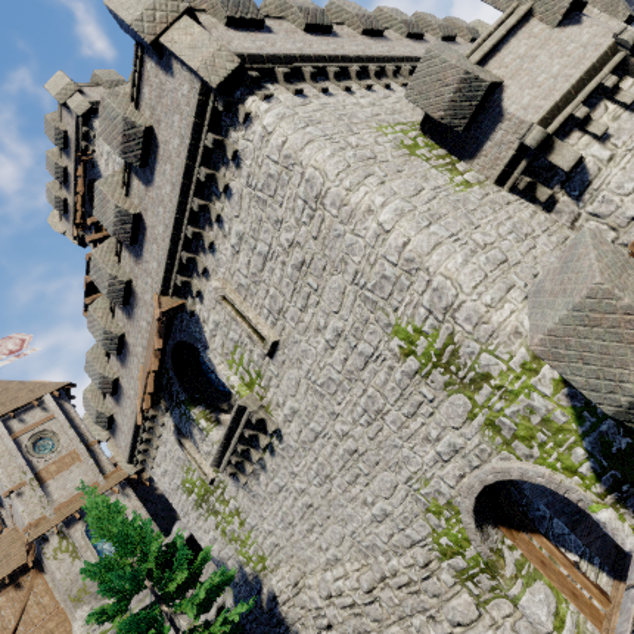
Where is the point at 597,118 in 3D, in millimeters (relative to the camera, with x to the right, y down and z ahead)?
(6756, -4790, 10576)

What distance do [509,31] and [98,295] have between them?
92.3 feet

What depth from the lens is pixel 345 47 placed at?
13810 mm

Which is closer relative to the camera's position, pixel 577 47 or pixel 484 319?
pixel 484 319

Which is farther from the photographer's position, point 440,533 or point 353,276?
point 440,533

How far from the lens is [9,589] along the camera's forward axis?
108 ft

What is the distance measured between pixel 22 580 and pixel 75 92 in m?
30.8

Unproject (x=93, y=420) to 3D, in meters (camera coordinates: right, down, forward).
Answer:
(-10.55, 4.72, 23.61)

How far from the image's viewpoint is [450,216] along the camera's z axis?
961 cm

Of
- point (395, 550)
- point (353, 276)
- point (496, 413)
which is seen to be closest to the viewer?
point (496, 413)

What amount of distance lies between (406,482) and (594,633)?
4593 mm

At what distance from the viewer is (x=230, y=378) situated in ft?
49.7

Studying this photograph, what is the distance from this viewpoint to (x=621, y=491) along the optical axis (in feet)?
26.9

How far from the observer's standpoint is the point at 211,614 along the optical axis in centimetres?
2782

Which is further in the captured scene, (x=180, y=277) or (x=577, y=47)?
(x=180, y=277)

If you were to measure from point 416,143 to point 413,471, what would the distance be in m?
7.98

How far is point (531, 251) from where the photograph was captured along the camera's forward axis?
9.79 metres

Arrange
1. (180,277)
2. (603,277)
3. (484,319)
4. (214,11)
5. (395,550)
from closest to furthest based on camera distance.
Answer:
(603,277)
(484,319)
(214,11)
(395,550)
(180,277)

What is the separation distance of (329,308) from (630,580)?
9.46 metres

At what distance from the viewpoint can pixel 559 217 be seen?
11.3 metres

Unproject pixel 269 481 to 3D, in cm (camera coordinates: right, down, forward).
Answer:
(-153, 521, 1627)

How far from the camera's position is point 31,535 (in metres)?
32.3

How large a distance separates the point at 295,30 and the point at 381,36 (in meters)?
4.50
